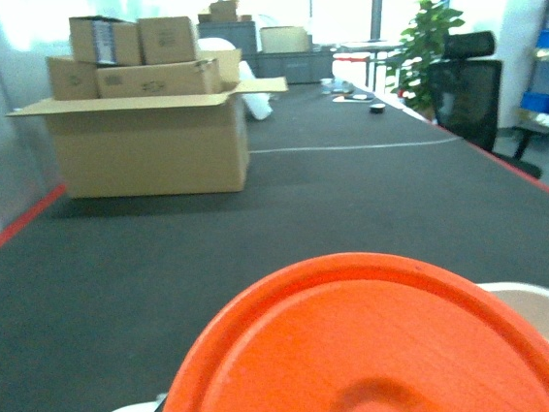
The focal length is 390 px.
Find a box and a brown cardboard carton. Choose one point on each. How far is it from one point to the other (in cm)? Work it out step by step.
Box: pixel (102, 40), depth ≈ 88.7 cm
Brown cardboard carton: pixel (72, 77), depth ≈ 92.7 cm
Difference across the image ≈ 11.3 cm
Depth difference = 92.7 - 88.7 = 4.0 cm
Distance = sqrt(difference across the image^2 + depth difference^2) = sqrt(11.3^2 + 4.0^2) = 12.0 cm
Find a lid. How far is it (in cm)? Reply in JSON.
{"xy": [305, 391], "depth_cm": 7.5}
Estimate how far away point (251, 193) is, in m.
1.02
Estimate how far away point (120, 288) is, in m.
0.67
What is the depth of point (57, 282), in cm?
69.4
